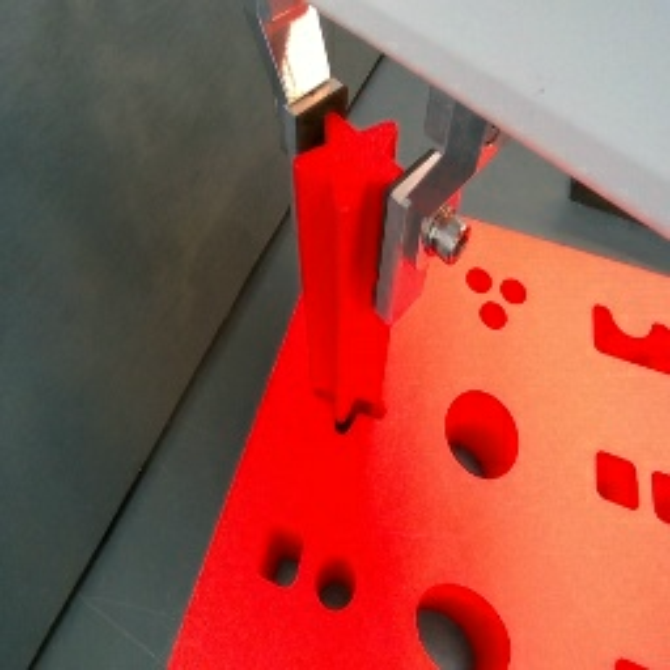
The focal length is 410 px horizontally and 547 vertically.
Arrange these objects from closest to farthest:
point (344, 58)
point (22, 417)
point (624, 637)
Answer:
point (624, 637), point (22, 417), point (344, 58)

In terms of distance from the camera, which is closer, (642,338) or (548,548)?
(548,548)

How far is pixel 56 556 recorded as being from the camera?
20.8cm

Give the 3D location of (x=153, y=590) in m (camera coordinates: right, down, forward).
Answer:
(-0.093, 0.101, 0.217)

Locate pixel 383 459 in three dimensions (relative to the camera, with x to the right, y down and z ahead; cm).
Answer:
(2.7, 4.3, 19.5)

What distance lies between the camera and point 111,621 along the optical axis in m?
0.211

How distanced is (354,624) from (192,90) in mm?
267

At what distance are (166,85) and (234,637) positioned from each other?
9.87 inches

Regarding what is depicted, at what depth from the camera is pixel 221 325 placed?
0.290 metres

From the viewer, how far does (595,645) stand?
0.161 meters

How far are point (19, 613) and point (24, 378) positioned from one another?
85 millimetres

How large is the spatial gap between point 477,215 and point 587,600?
23.2 cm

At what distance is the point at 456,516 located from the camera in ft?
0.601

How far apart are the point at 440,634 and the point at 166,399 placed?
0.185m

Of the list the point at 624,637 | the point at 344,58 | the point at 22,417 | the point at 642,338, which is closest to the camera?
the point at 624,637

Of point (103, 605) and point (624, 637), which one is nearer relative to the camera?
point (624, 637)

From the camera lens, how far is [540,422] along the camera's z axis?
0.665ft

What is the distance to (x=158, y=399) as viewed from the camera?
25.1 cm

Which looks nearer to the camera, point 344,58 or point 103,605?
point 103,605

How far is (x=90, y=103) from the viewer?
0.237m

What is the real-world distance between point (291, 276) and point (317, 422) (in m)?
0.129

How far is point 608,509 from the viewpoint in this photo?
18.4cm

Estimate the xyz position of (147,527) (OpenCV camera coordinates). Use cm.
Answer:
(-10.2, 8.1, 23.1)
